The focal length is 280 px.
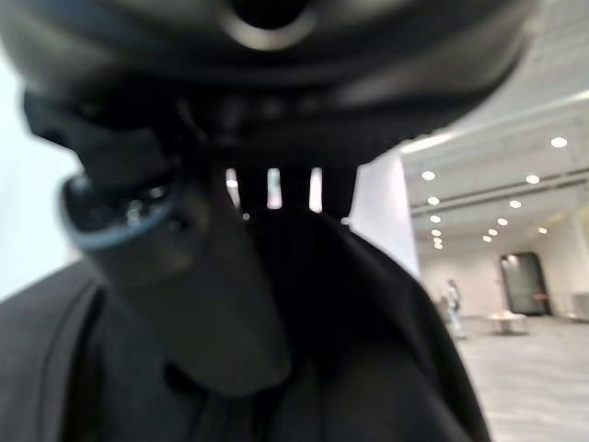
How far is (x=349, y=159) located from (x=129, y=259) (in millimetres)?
63

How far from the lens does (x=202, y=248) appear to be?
0.217 feet

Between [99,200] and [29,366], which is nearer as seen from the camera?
[99,200]

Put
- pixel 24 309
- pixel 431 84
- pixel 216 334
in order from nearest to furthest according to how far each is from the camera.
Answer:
pixel 431 84
pixel 216 334
pixel 24 309

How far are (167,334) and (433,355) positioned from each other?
0.093m

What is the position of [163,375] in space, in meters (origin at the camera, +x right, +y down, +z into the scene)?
(-0.041, 0.046, 0.088)

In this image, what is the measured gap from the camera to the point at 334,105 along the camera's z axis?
5.8 centimetres

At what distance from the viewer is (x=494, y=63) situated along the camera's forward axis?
0.055 metres

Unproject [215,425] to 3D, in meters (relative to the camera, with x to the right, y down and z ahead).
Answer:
(-0.023, 0.060, 0.086)

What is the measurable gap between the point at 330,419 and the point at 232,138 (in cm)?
8.9

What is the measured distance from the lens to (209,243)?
2.64 inches

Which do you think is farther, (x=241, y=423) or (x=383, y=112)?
(x=241, y=423)

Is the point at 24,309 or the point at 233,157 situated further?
the point at 24,309

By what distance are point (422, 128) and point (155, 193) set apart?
66 mm

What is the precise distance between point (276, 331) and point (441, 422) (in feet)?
0.208

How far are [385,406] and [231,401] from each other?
0.162 feet

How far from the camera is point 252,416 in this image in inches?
3.49

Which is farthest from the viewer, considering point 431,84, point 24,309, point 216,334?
point 24,309

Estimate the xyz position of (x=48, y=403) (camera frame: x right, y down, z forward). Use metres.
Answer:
(-0.071, 0.051, 0.080)

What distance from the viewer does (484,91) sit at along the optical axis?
61 millimetres

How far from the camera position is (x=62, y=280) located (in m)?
0.113

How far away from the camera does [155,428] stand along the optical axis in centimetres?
8.4

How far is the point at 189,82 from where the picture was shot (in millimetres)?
55
